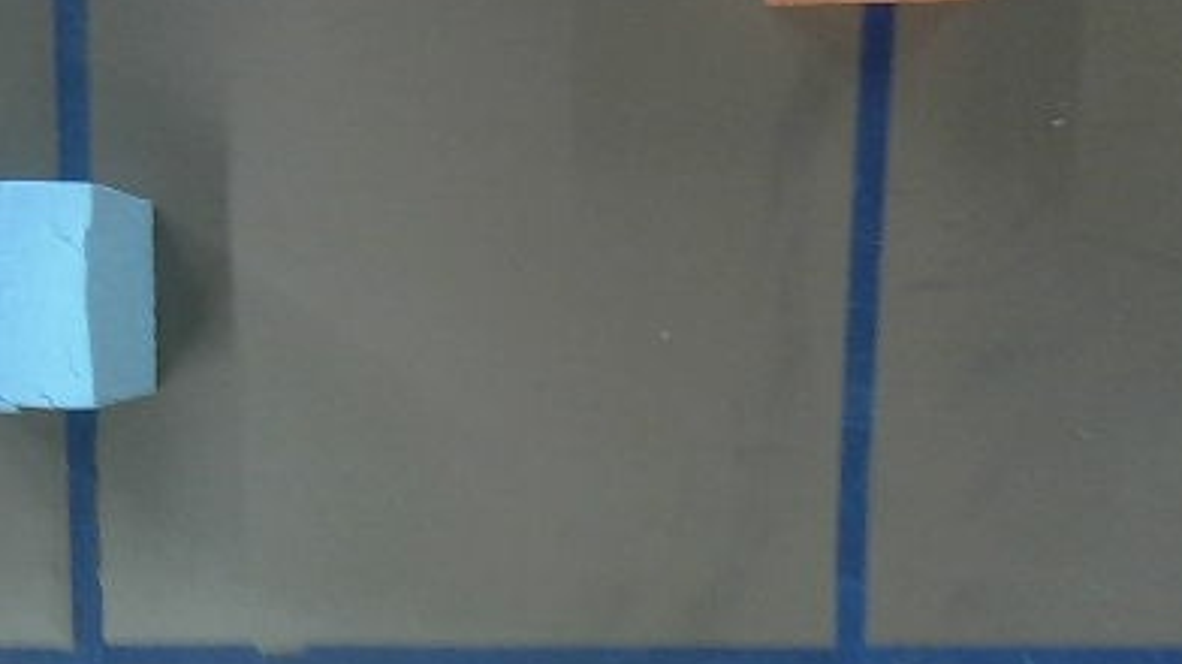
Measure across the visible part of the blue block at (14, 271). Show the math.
Real size ≈ 6.0 cm
Endpoints: (13, 182), (18, 409)
Size in the image = sqrt((18 - 13)^2 + (409 - 182)^2) = 227 px
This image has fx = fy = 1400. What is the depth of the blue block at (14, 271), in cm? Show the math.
Distance = focal length * real size / size in the image = 1400 * 6.0 / 227 = 37.0 cm
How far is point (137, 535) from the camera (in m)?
0.448
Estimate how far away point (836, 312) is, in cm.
43.2
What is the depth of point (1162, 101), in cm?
42.0
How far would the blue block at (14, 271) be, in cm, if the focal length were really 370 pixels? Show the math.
Distance = focal length * real size / size in the image = 370 * 6.0 / 227 = 9.8 cm
